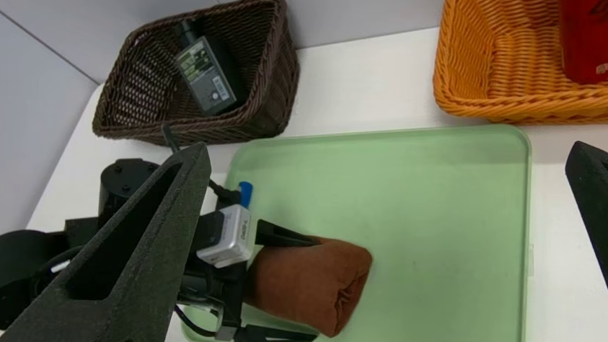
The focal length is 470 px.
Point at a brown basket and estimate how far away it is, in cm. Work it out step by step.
Position in the image: (145, 99)
Opposite edges: (100, 96), (296, 60)
Size in pixels = √((296 - 100)² + (96 - 60)²) = 199 px
Real size ≈ 29.4 cm
Distance = focal length × real size / size in pixels = 470 × 29.4 / 199 = 69.4 cm
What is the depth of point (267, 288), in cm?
46.6
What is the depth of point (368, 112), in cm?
59.4
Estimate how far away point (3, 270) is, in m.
0.349
